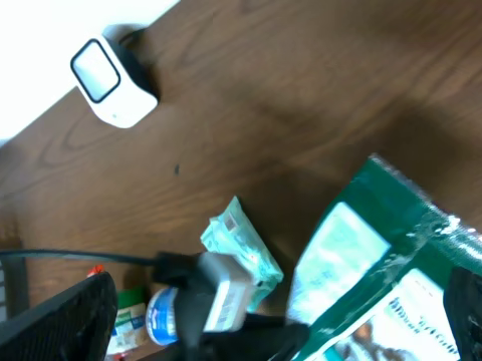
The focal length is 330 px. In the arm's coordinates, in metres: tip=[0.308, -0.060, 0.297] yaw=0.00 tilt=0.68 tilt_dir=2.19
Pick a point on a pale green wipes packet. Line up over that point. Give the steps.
Pale green wipes packet: pixel (242, 250)
Where the gripper would land: (390, 237)
Gap right in the image ≈ -0.181 m
Gap up in the image ≈ -0.021 m
Image right, in the arm's axes = (cos(yaw), sin(yaw)) = (cos(0.00), sin(0.00)) = (1.000, 0.000)
Image up, in the arm's axes = (-sin(yaw), cos(yaw)) = (0.000, 1.000)
Move = gap right * image right + gap up * image up = -0.181 * (1.000, 0.000) + (-0.021) * (0.000, 1.000) = (-0.181, -0.021) m
Target = tip + move = (0.308, -0.060) + (-0.181, -0.021) = (0.127, -0.081) m
Distance to move = sqrt((-0.181)^2 + (-0.021)^2) = 0.182 m
Lined up already (within 0.02 m)? 0.182 >= 0.02, so no
